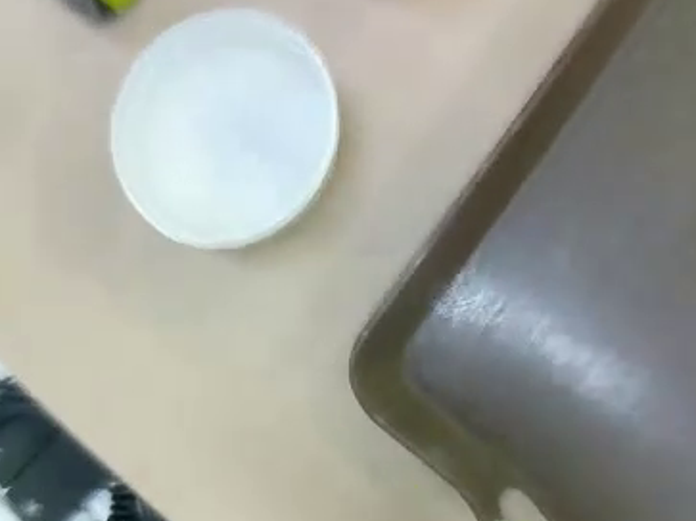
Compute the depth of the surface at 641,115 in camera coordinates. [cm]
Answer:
Roughly 33.5 cm from the viewpoint.
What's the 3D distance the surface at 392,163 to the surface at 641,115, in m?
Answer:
Estimated: 0.134 m.
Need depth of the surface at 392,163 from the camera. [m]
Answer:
Maybe 0.361 m.
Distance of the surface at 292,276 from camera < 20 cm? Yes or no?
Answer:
No
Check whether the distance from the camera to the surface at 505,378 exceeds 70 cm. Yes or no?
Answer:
No
